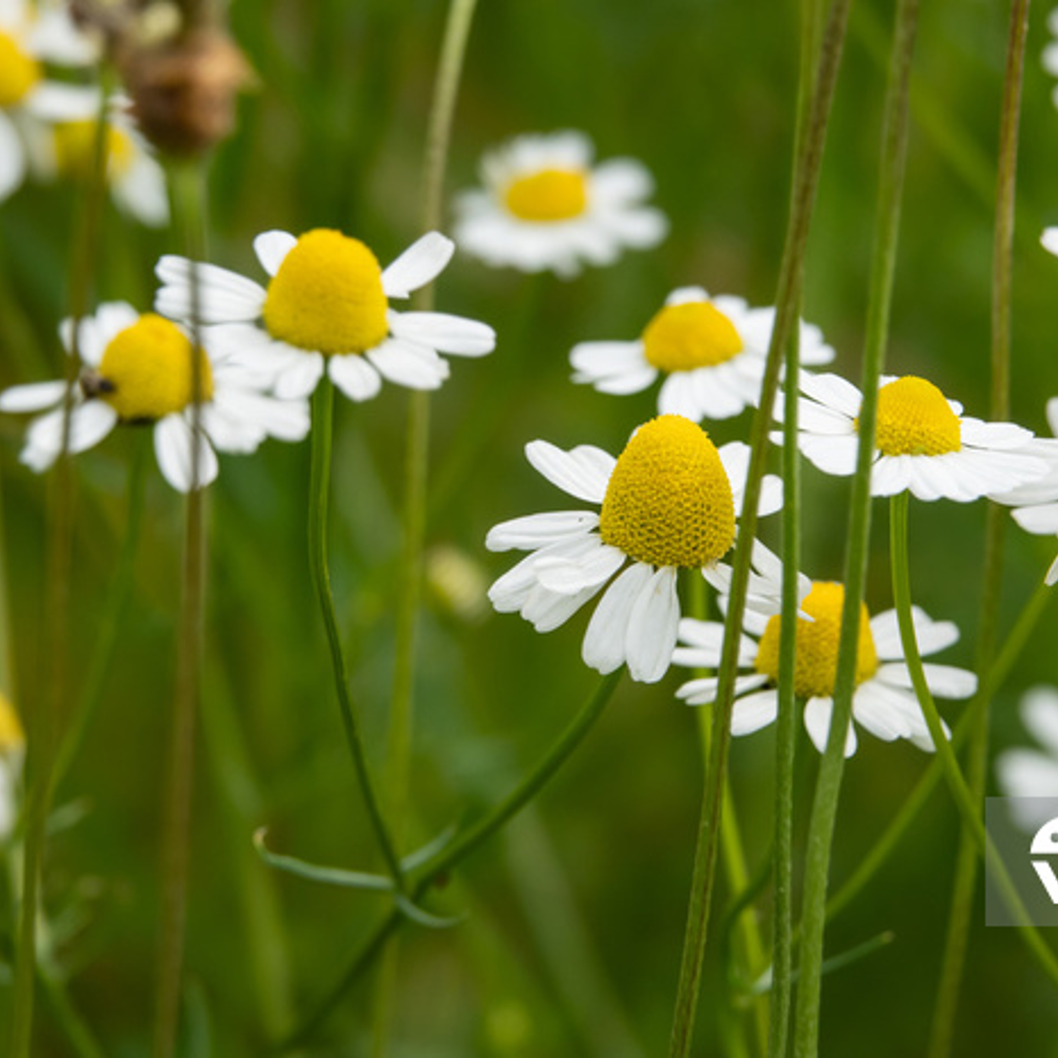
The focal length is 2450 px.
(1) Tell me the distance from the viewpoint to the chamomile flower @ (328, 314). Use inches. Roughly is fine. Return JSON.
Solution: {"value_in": 6}
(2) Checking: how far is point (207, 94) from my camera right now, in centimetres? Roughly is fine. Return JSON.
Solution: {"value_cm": 11}
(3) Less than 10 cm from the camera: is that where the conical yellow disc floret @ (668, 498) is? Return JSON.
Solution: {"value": false}
